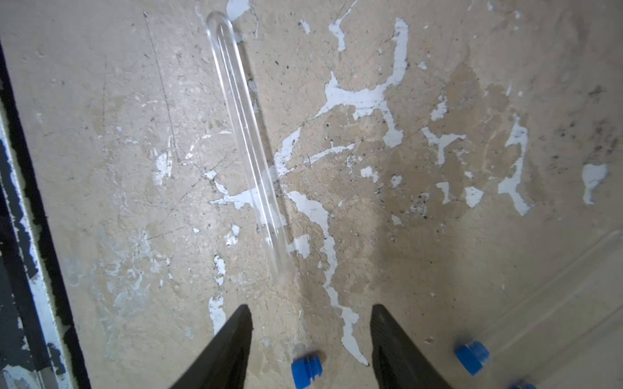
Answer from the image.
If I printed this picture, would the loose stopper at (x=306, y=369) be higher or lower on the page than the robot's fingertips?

In the picture, the loose stopper at (x=306, y=369) appears lower than the robot's fingertips.

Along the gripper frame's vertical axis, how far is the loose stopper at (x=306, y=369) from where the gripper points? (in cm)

You'd move 8.7 cm down.

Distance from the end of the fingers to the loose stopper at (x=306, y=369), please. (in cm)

Close to 9.0 cm.

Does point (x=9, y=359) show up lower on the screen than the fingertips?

Yes.

